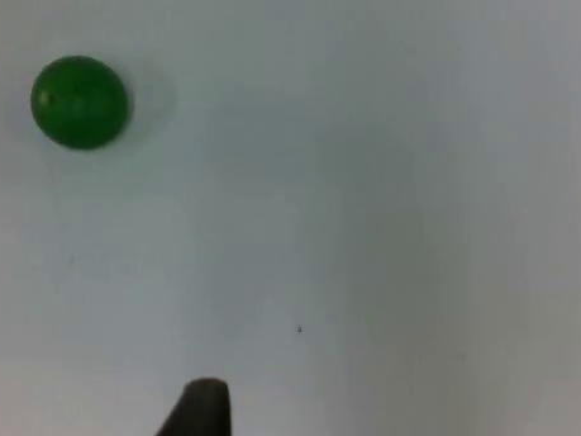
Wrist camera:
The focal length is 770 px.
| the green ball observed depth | 35 cm |
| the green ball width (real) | 5 cm |
